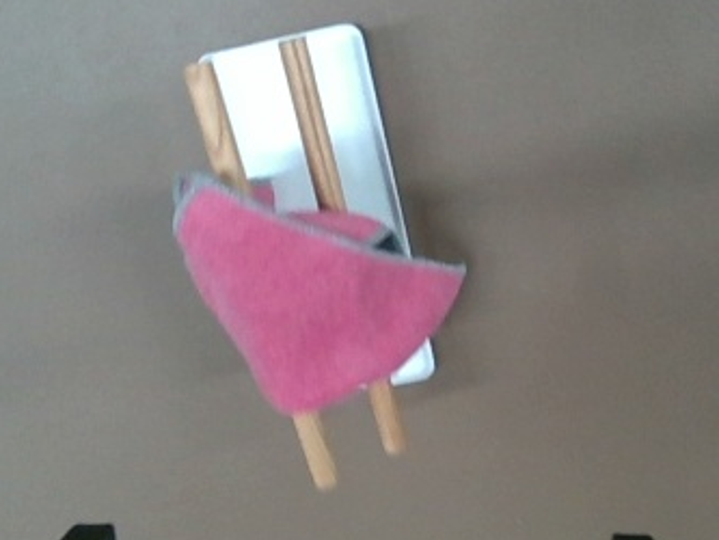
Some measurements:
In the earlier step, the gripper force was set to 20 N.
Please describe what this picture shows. A pink cloth with a grey edge is draped over two wooden sticks and a shiny, pale rectangular tray on a plain brownish surface.
Along the camera's optical axis, how much farther is the spot at [696, 165] than the cloth at [314, 303]? 9.3 centimetres
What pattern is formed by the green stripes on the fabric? The fabric is plain pink, without green stripes.
Distance from camera to the spot at [618, 137]: does it exceed 22 centimetres? yes
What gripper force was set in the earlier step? The gripper force was set to 20 N.
Range to the white tray at [363, 104]? 52.5 centimetres
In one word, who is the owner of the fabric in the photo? Unknown
